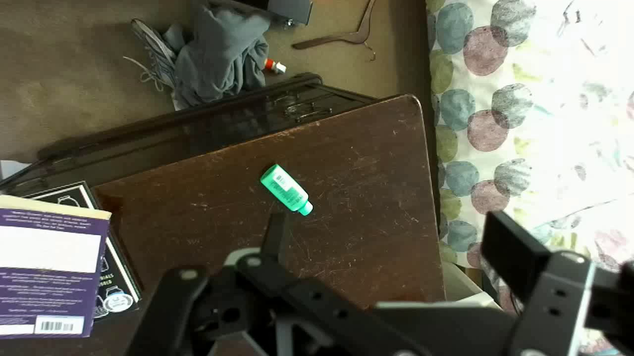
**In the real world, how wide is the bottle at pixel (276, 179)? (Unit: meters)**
~0.040 m.

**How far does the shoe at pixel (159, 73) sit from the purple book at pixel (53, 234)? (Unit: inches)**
~31.4 in.

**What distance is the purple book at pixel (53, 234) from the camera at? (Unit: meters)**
~0.509 m.

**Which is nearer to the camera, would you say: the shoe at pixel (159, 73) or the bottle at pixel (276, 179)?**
The bottle.

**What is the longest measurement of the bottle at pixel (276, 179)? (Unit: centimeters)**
~10.2 cm.

